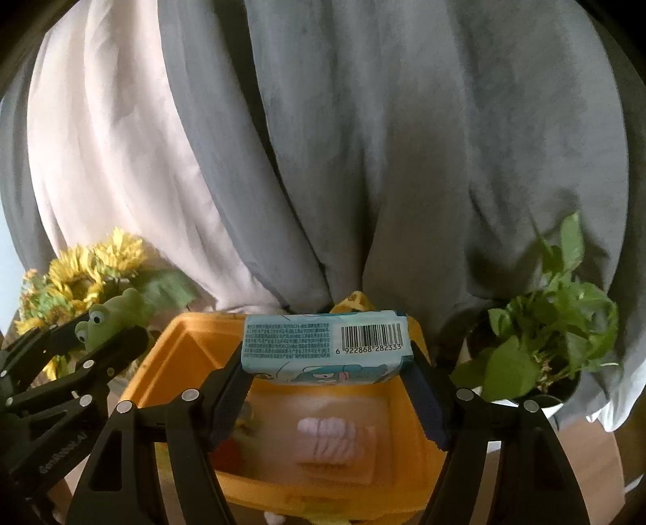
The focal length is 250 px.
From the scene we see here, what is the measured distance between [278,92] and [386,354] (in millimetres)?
228

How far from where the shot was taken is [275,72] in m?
0.166

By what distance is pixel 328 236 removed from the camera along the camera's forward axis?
28.0 cm

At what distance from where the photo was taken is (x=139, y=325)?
4.85 inches

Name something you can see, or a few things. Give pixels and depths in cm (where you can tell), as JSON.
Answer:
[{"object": "light-blue tissue pack", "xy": [323, 343], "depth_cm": 9.6}, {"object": "potted green plant", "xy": [545, 343]}, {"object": "frog", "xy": [111, 319]}]

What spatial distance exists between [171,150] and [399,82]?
311 millimetres

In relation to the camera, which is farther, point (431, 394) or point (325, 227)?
point (325, 227)

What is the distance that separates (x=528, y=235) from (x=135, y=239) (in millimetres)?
516

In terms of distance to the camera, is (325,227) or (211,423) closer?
(211,423)

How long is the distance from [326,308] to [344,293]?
3.3 cm

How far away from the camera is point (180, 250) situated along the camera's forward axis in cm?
30.3

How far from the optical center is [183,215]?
0.978 feet

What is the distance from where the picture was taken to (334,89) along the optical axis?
19.0 centimetres

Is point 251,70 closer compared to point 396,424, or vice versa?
point 251,70

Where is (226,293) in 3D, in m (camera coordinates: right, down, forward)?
(-0.153, 0.024, 0.359)

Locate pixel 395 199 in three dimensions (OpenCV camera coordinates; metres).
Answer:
(0.056, -0.064, 0.191)

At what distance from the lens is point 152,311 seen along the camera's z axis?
0.140 metres

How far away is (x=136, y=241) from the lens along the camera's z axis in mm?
285
